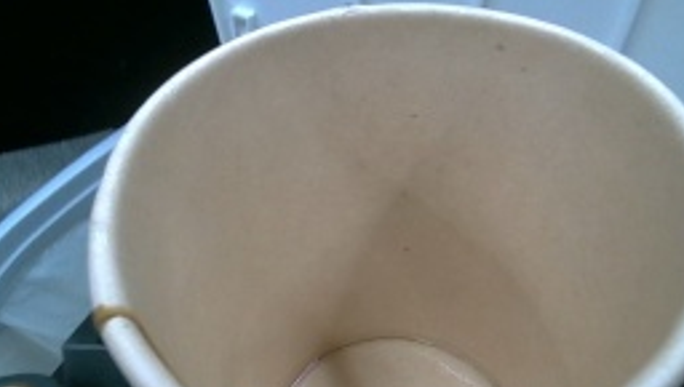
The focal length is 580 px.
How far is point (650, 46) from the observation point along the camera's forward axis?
12.3cm

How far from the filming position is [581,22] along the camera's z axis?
0.129 metres

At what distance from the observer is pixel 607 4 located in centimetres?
12.4

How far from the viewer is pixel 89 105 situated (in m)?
1.344

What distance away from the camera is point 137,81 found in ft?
4.386

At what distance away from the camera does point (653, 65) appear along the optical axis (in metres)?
0.125

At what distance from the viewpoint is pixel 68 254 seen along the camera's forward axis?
0.169 m

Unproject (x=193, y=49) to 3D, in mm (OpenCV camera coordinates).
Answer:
(-332, -321, 1317)

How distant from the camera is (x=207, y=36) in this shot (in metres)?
1.302

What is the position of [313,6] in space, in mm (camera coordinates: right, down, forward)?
(-8, -52, 165)

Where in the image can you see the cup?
(415,177)
